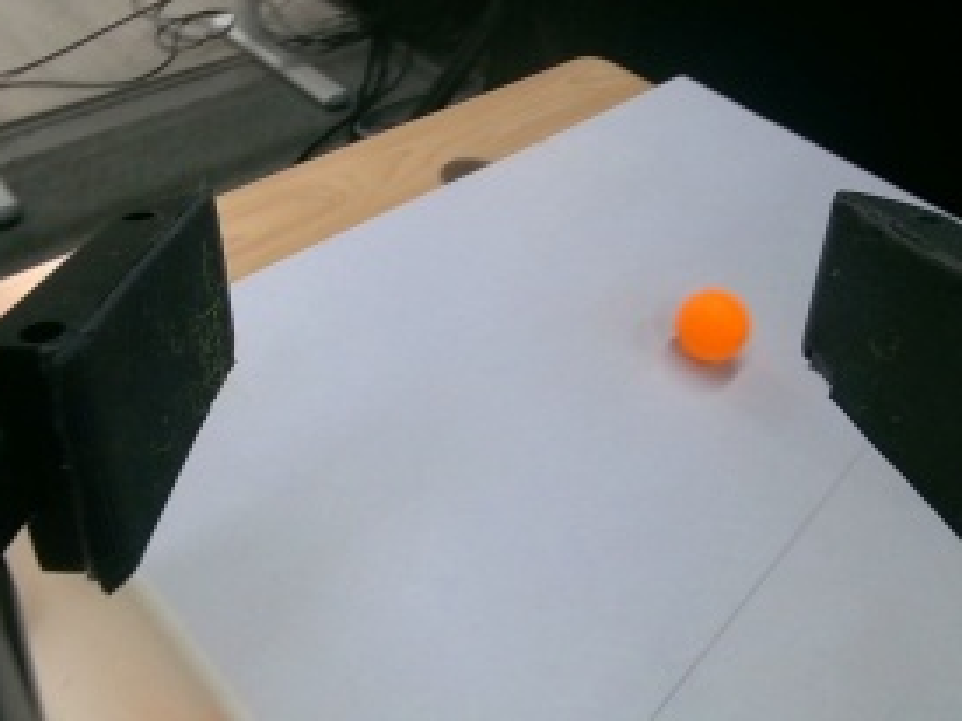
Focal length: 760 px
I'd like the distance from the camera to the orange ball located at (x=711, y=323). 40.7 cm
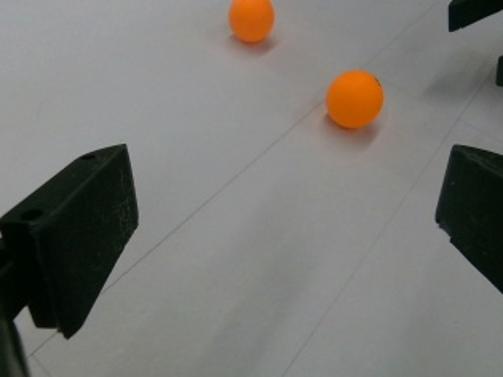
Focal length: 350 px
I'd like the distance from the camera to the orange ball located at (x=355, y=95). 23.1 cm
